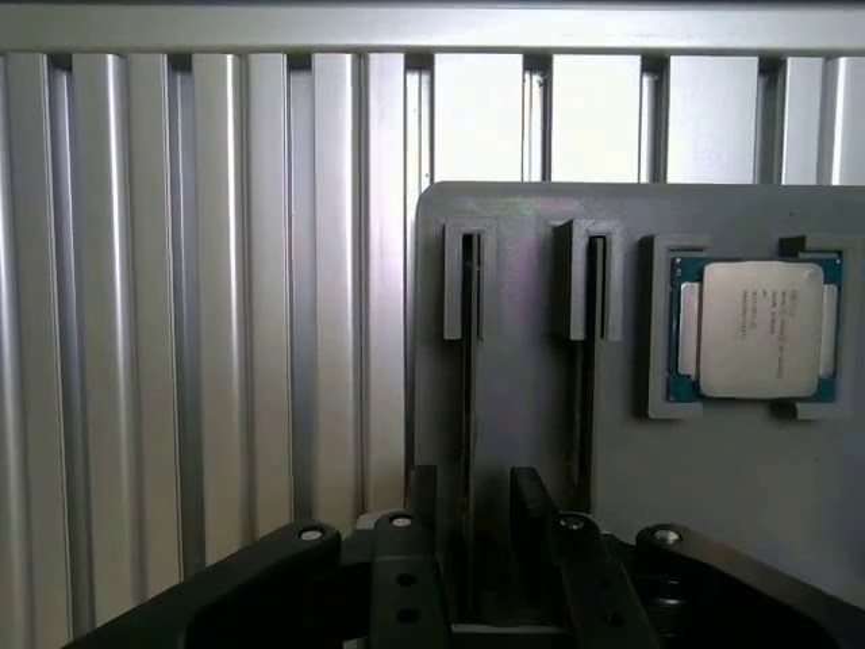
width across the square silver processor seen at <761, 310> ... 1.5 in
